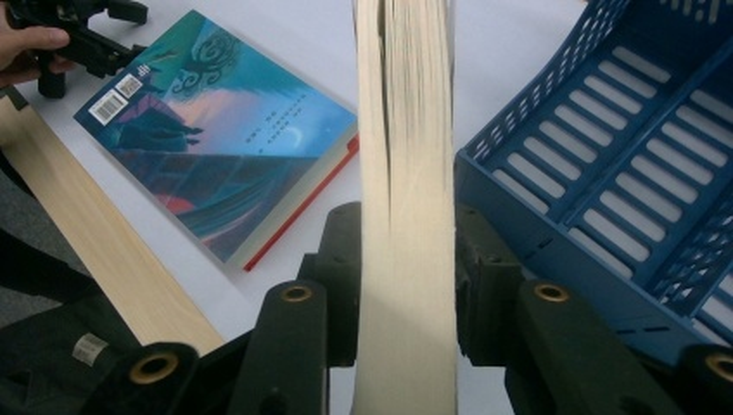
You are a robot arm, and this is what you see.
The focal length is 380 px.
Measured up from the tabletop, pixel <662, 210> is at 0.0 cm.
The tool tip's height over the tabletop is 22.2 cm.
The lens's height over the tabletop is 33.0 cm.
